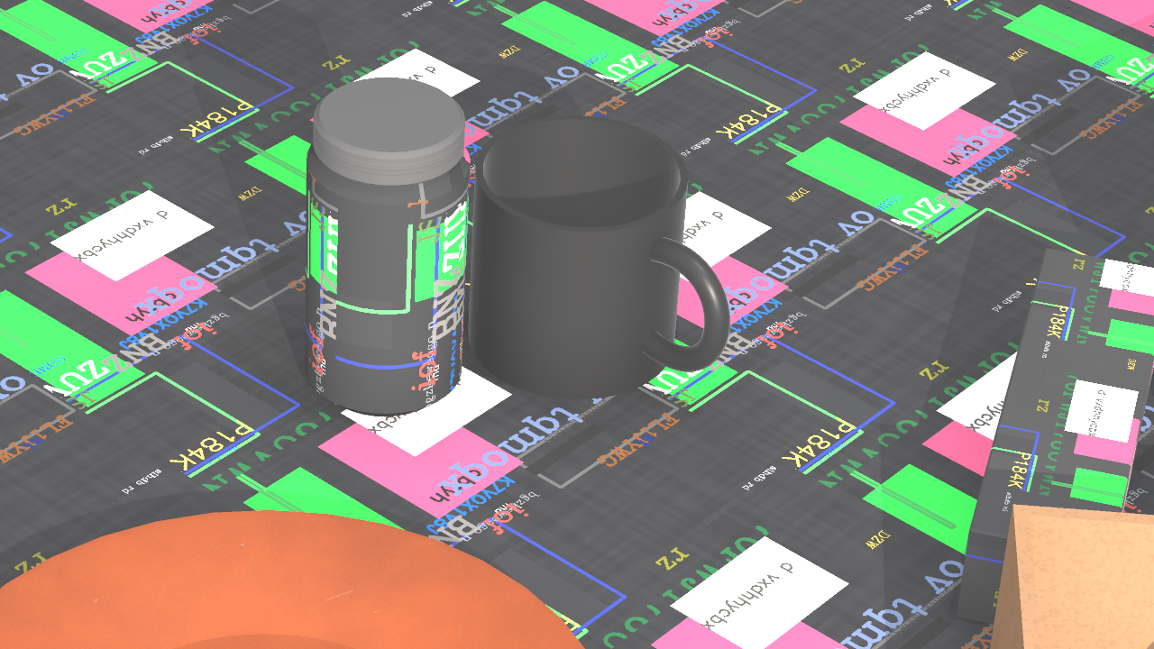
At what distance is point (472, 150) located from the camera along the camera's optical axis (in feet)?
4.863

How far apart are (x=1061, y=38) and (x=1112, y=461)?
0.375 meters

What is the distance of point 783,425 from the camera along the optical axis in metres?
1.334

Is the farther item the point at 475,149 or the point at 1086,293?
the point at 475,149

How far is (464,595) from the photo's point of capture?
1.217 m

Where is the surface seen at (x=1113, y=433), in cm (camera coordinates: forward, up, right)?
(127.3, -4.0, 19.7)

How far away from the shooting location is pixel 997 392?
1.359 m

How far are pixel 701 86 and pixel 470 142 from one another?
11.5 centimetres

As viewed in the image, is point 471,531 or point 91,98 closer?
point 471,531

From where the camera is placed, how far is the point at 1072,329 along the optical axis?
1.325 m

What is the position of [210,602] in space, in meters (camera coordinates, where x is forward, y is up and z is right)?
(1.217, -0.098, -0.129)

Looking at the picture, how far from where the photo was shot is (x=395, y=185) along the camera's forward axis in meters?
1.260

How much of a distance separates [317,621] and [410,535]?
4.8cm

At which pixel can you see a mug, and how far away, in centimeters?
(584,279), 130.8 centimeters

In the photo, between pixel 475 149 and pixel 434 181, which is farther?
pixel 475 149

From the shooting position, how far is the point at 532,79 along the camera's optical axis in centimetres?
153.2

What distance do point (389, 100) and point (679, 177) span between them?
123 mm

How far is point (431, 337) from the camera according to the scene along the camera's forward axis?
1.304m
